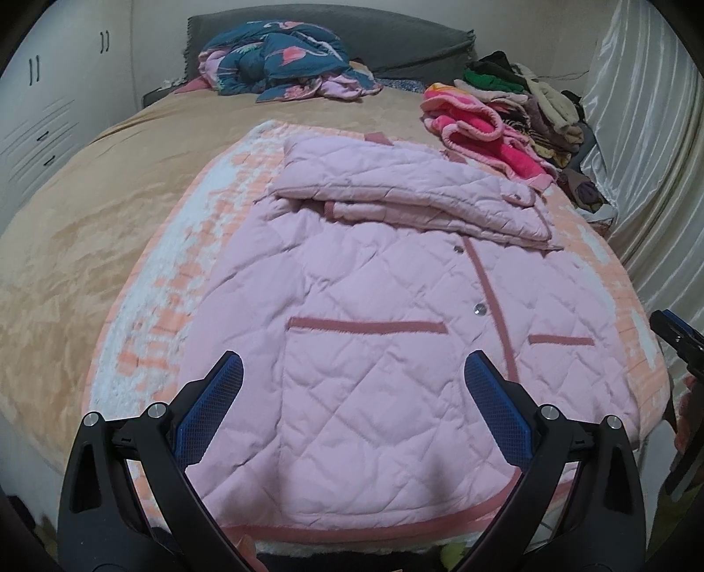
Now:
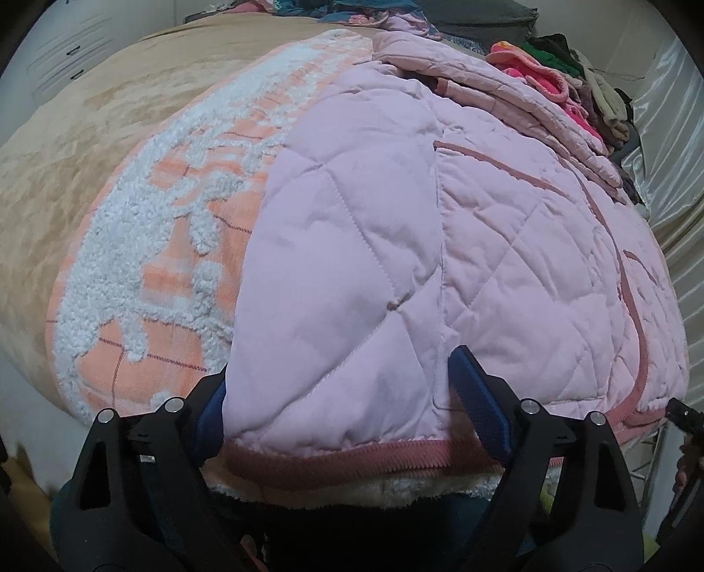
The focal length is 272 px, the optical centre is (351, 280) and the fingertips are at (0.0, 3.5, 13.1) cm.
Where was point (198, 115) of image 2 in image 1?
[136, 300]
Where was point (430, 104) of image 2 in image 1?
[304, 255]
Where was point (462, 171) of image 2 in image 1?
[302, 354]
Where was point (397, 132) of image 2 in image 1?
[254, 327]
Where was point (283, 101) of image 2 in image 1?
[194, 273]
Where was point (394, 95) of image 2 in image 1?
[264, 269]
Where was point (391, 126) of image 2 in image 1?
[250, 322]
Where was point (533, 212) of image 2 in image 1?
[368, 372]
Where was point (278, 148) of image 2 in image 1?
[187, 339]
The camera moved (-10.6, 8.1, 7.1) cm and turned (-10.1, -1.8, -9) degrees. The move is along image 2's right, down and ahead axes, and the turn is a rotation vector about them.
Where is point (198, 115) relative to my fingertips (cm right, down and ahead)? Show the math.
Same point in image 1: (136, 300)
Lens distortion: too large to triangulate
Depth by eye ≈ 17.2 cm
Right of the camera ≈ -13.1 cm
Down from the camera ≈ -14.0 cm
From the fingertips = (right, down, depth) − fingertips = (-13.1, -14.0, 17.2) − (0.0, 3.5, 13.1) = (-13.1, -17.5, 4.1) cm
Between the fingers? no
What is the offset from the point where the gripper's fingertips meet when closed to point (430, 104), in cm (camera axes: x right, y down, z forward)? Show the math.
Same point in image 1: (304, 255)
Lens distortion: too large to triangulate
Depth by eye ≈ 20.8 cm
Right of the camera ≈ 7.3 cm
Down from the camera ≈ -16.4 cm
From the fingertips = (right, down, depth) − fingertips = (7.3, -16.4, 20.8) − (0.0, 3.5, 13.1) = (7.3, -19.9, 7.7) cm
Between the fingers? no
